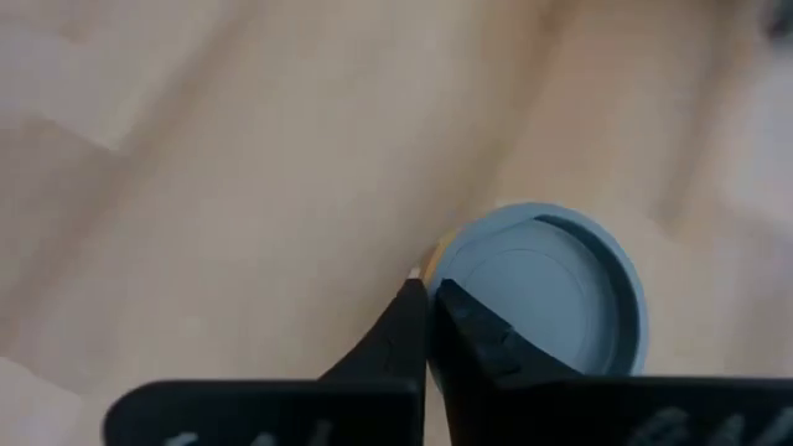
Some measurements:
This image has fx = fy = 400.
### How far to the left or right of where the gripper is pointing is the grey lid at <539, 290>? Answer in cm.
right 3.3 centimeters

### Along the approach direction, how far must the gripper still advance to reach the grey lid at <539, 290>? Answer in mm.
~8 millimeters

